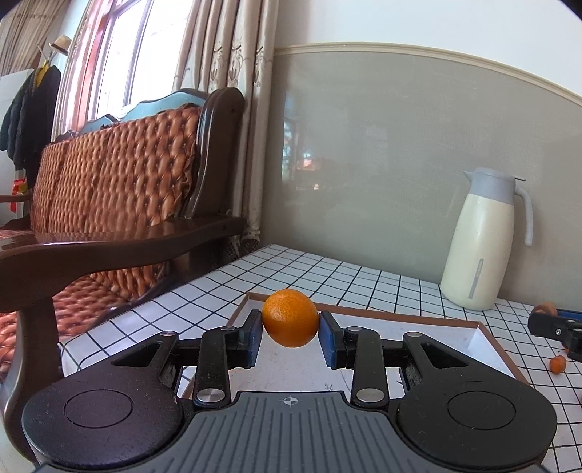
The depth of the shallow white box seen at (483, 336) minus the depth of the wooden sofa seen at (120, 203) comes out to -0.382 meters.
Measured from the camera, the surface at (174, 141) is 0.606 meters away.
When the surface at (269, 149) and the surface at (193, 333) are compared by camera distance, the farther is the surface at (269, 149).
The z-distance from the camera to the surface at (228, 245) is 0.712 meters.
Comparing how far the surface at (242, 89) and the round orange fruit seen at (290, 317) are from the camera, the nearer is the round orange fruit seen at (290, 317).
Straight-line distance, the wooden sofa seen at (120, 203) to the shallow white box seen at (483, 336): 0.888 meters.
